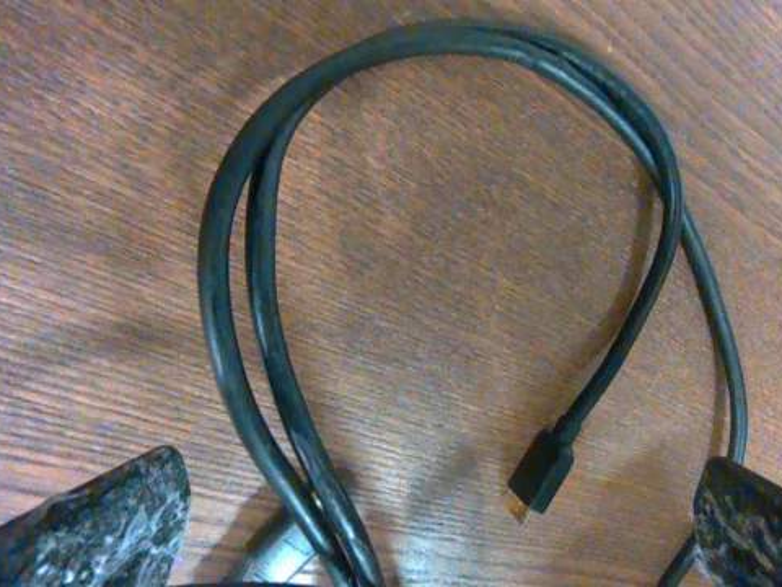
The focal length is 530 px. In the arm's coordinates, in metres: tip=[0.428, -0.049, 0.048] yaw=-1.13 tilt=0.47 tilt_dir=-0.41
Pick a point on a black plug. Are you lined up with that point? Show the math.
Black plug: pixel (543, 467)
Where the gripper would land: (376, 384)
Offset right in the picture ≈ 0.051 m
Offset up in the picture ≈ -0.031 m
Picture right, in the arm's axes = (cos(yaw), sin(yaw)) = (cos(-1.13), sin(-1.13)) = (0.427, -0.904)
Picture up, in the arm's axes = (-sin(yaw), cos(yaw)) = (0.904, 0.427)
Move = offset right × picture right + offset up × picture up = 0.051 × (0.427, -0.904) + (-0.031) × (0.904, 0.427) = (-0.006, -0.059) m
New position = tip + move = (0.428, -0.049) + (-0.006, -0.059) = (0.422, -0.108) m
Distance to move = √((-0.006)² + (-0.059)²) = 0.059 m
Lined up (within 0.02 m)? 0.059 ≥ 0.02, so no
